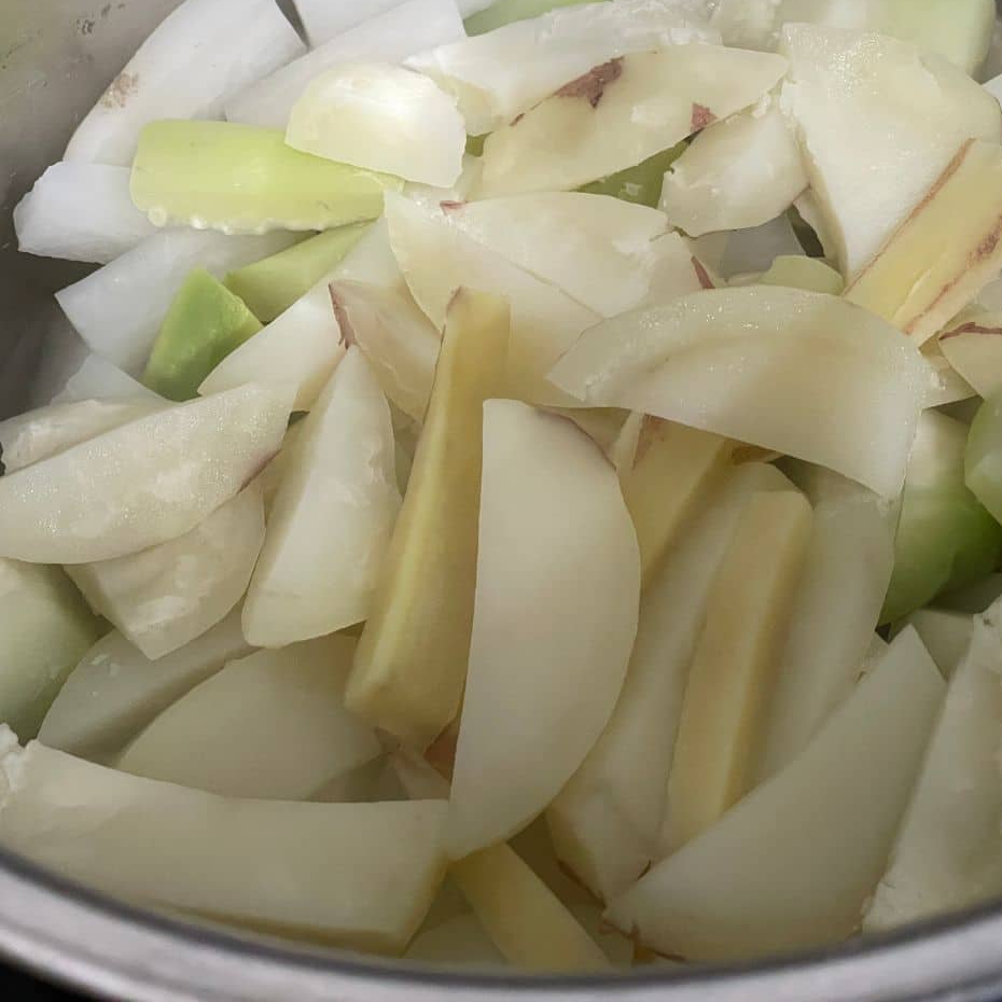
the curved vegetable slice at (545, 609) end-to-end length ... 7 centimeters
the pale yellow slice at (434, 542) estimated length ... 7 centimeters
